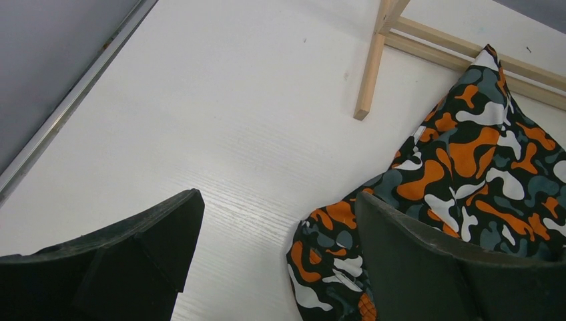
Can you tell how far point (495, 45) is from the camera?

45.1 centimetres

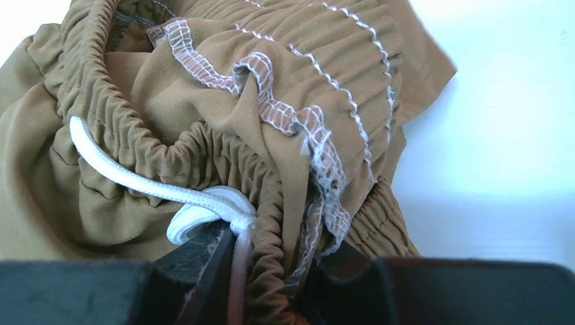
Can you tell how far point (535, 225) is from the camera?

23.4 centimetres

